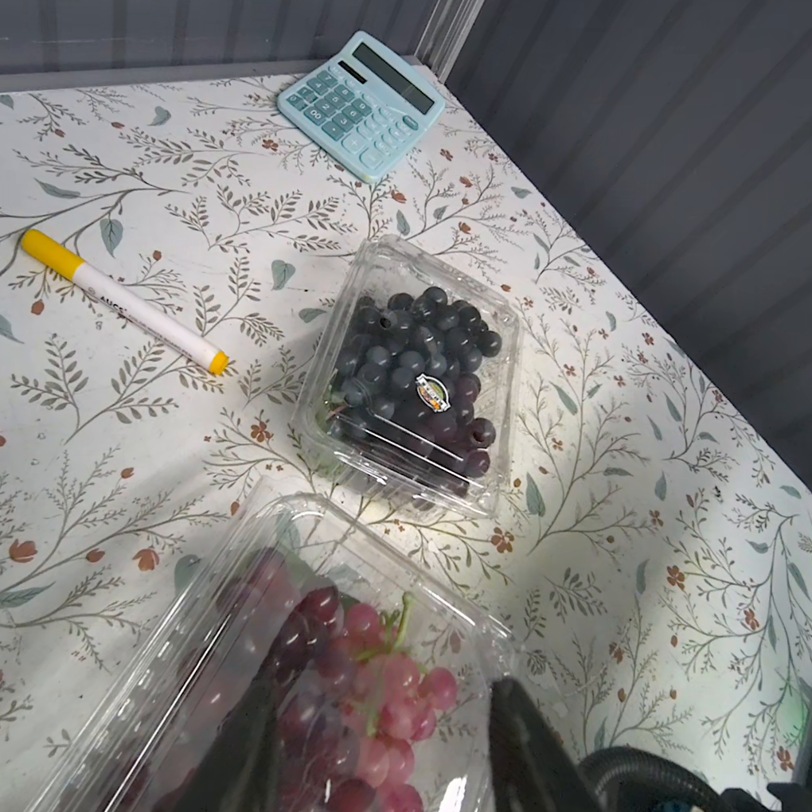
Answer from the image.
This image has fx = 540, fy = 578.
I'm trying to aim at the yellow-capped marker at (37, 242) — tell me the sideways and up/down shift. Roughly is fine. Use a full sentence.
Lining the jaws up with the yellow-capped marker at (37, 242) requires a translation of 21 centimetres to the left and 2 centimetres up.

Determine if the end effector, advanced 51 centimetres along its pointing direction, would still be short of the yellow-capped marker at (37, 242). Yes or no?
no

